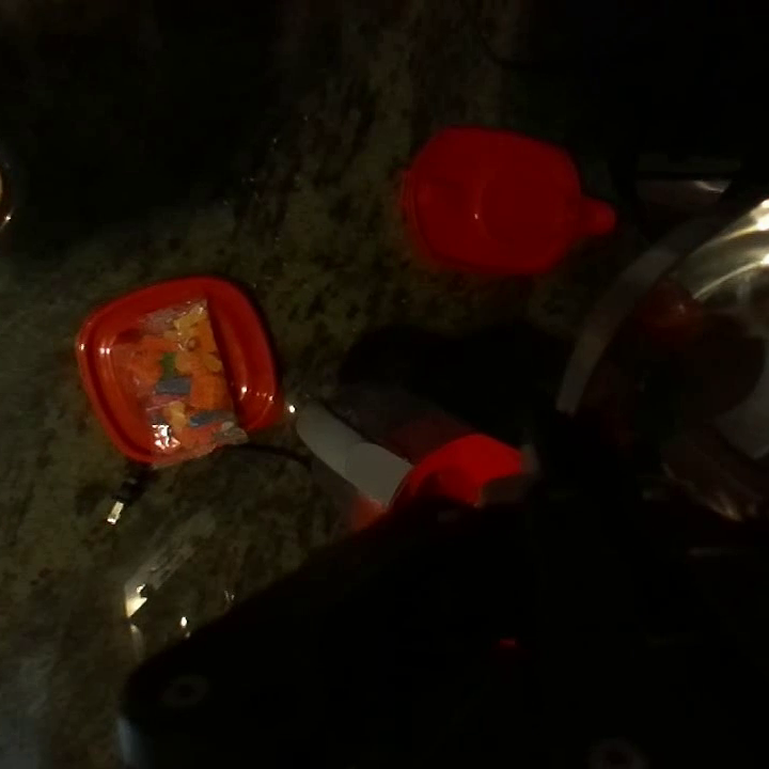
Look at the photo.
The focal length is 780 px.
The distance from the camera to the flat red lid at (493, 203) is 76.0 cm.
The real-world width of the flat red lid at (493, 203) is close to 13.7 cm.
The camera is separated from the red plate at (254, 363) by 70.9 cm.
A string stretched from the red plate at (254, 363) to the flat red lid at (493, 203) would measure 27.6 cm.
